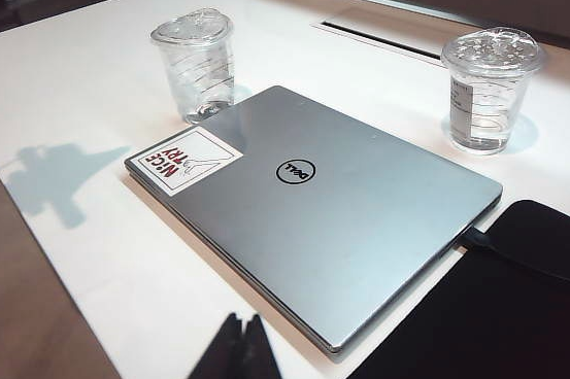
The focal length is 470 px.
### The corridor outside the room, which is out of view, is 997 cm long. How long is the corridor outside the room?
997 cm

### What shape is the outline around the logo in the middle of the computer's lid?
A circle

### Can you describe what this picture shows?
A closed silver laptop with a sticker on its lid lies on a white table near two clear plastic cups, with dark objects at the lower edge.

### Lateral offset, tool tip to the laptop at (316, 205) (cm)?
2.8 cm to the right

### how far is the laptop at (316, 205) in front of gripper along the direction its pointing
I need it in cm.
28.1 cm

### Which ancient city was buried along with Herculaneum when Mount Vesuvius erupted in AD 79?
The city of Pompeii was buried in that eruption.

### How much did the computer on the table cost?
Can't tell from the photo

